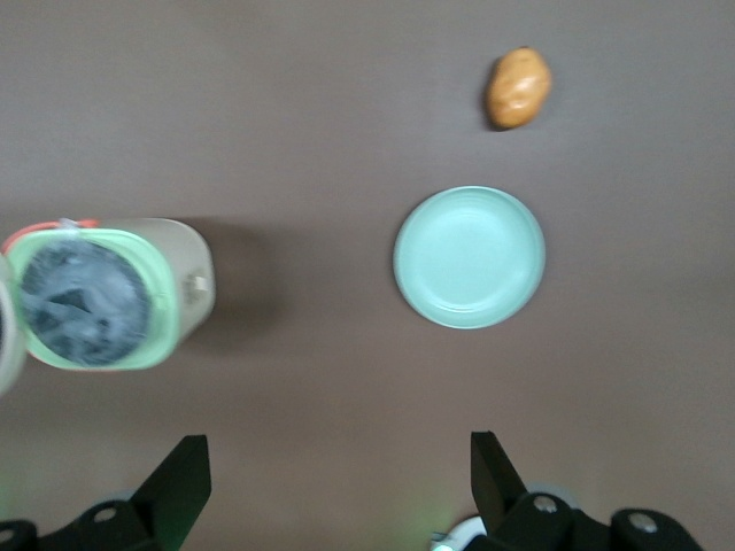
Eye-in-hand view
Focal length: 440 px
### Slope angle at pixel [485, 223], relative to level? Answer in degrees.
2 deg

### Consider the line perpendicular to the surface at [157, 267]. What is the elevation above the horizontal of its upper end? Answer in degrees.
30 deg

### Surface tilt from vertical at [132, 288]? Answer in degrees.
79 deg

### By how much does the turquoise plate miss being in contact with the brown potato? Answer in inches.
3 inches

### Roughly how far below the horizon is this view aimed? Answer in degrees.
76 deg

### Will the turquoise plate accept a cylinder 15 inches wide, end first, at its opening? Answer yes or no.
no

